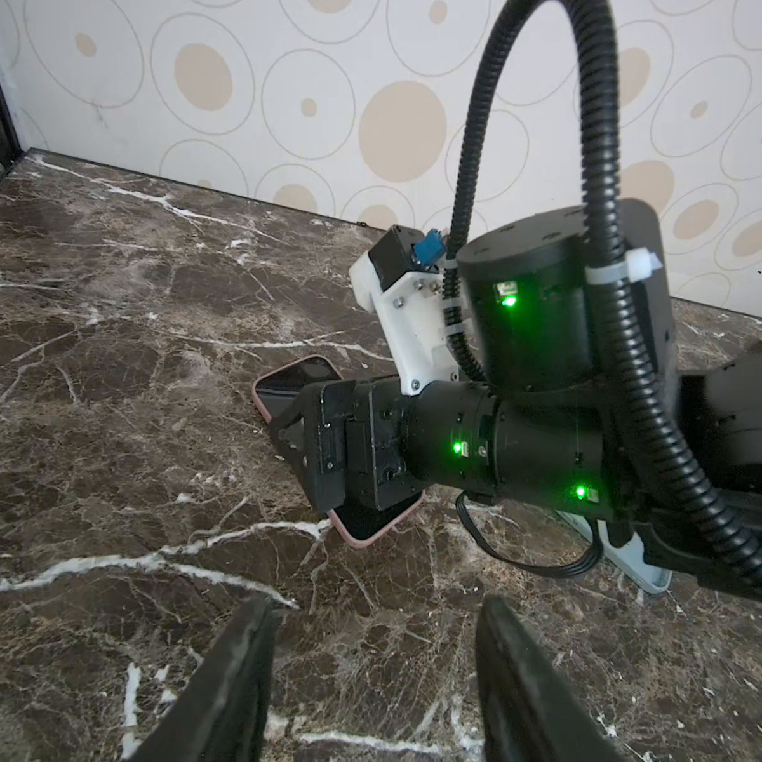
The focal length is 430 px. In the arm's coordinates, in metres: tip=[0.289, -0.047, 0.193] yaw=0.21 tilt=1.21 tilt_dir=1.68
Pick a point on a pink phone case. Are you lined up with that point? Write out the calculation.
Pink phone case: pixel (354, 543)
Going straight down, the gripper lands at: (278, 723)
Offset right in the picture ≈ 0.039 m
Offset up in the picture ≈ 0.092 m
Picture right, in the arm's axes = (cos(yaw), sin(yaw)) = (cos(0.21), sin(0.21)) = (0.978, 0.208)
Picture up, in the arm's axes = (-sin(yaw), cos(yaw)) = (-0.208, 0.978)
Move = offset right · picture right + offset up · picture up = 0.039 · (0.978, 0.208) + 0.092 · (-0.208, 0.978) = (0.019, 0.098) m
Goal = tip + move = (0.289, -0.047) + (0.019, 0.098) = (0.308, 0.051) m
Distance to move = √(0.019² + 0.098²) = 0.100 m
Lined up (within 0.02 m)? 0.100 ≥ 0.02, so no
